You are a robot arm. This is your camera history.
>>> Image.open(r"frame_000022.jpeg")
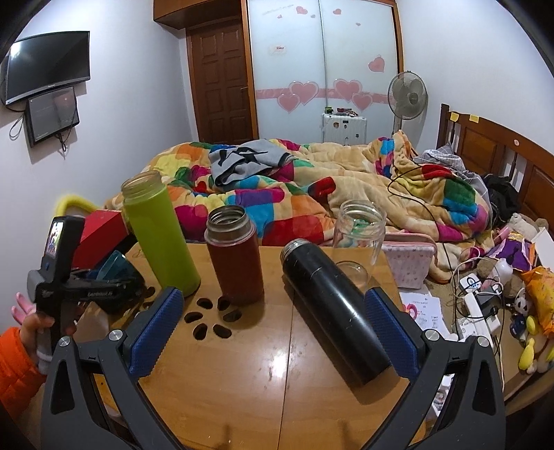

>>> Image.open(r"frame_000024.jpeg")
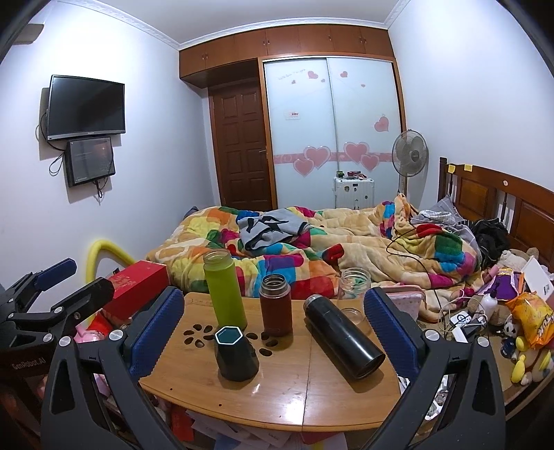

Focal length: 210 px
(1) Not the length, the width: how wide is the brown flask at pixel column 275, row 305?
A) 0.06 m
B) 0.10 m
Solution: A)
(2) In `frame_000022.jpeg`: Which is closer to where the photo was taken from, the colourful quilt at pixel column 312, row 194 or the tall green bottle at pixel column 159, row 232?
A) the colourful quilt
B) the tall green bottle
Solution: B)
